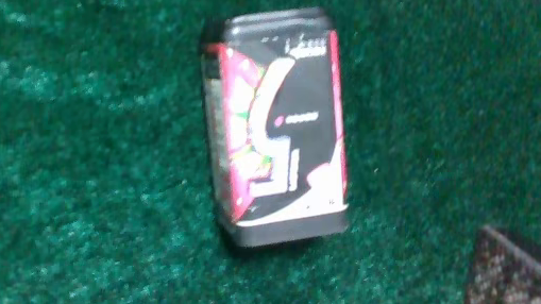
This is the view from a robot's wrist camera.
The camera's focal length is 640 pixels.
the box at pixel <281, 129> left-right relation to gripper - Right
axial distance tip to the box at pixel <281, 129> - 99mm
